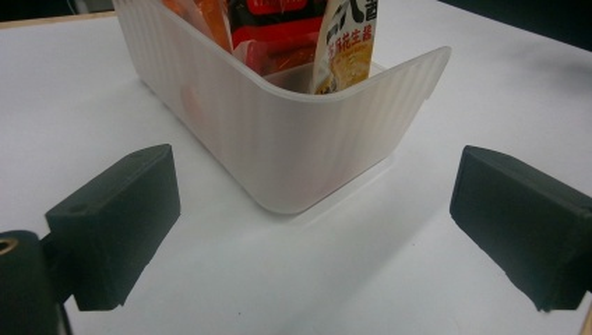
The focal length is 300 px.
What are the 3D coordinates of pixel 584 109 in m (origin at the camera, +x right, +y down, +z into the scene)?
(0.334, -0.068, 0.349)

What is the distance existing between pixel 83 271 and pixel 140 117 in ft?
0.68

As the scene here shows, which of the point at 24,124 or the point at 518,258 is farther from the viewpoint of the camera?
the point at 24,124

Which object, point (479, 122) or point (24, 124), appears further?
point (479, 122)

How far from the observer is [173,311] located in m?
0.14

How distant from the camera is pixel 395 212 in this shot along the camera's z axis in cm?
20.1

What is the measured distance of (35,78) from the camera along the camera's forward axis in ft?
0.86

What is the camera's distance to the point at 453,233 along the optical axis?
195mm

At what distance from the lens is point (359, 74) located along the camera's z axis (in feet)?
0.59

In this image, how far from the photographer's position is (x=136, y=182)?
7.0 centimetres

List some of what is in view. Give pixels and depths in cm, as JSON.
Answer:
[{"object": "pale pouch", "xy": [345, 42], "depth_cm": 16.4}, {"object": "bin", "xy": [279, 140], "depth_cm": 13.6}]

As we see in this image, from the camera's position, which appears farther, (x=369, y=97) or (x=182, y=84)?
(x=182, y=84)

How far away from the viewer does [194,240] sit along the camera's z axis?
6.64 inches

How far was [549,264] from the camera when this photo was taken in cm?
6.4

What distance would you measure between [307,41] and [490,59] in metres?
0.37

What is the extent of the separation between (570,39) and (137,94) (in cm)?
72.0

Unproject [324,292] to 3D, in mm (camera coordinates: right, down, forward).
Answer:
(15, 64, 156)

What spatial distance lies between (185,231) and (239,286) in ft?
0.15
